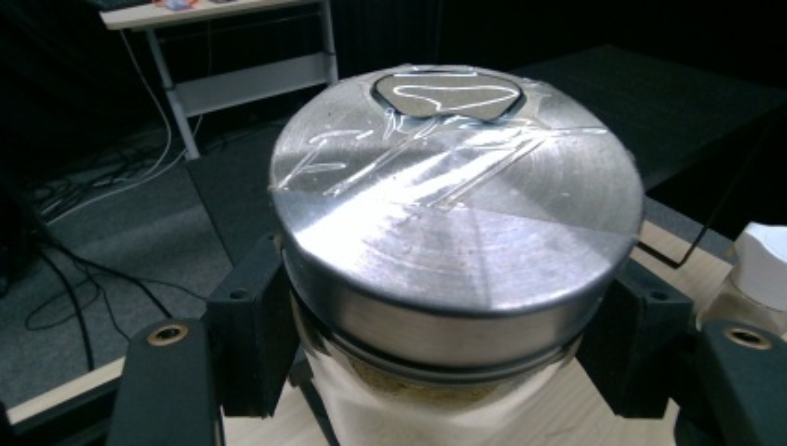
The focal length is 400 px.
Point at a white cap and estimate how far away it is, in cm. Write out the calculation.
Location: (758, 275)
Opposite edges: (758, 223), (758, 301)
Span in pixels = 301 - 223 = 78 px
Actual span ≈ 6.7 cm
Distance from the camera = focal length × actual span / span in pixels = 400 × 6.7 / 78 = 34.4 cm
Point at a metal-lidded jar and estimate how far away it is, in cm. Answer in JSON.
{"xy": [457, 184], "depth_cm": 6.5}
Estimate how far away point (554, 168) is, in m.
0.07
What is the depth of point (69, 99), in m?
1.57
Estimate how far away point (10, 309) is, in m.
1.21
